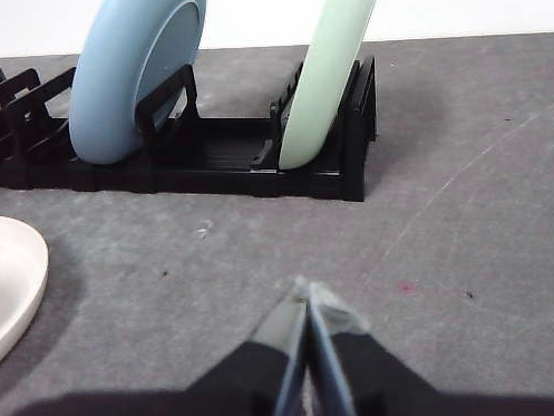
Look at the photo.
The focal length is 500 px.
Looking at this photo, is the blue plate at x=135, y=49 or pixel x=486, y=369 farther from where the picture was taken?
the blue plate at x=135, y=49
Between pixel x=44, y=121 and pixel x=119, y=267, which is nearer the lens?
pixel x=119, y=267
For pixel x=547, y=212 and pixel x=48, y=154, which is farther from the camera?
pixel x=48, y=154
The blue plate at x=135, y=49 is how far from pixel x=547, y=212?
312 mm
Quick one: depth of pixel x=176, y=97?
477 mm
What's the camera depth reading for pixel x=252, y=190?
413 mm
What's the straight distance from pixel x=44, y=121 over to pixel x=48, y=154?
35 mm
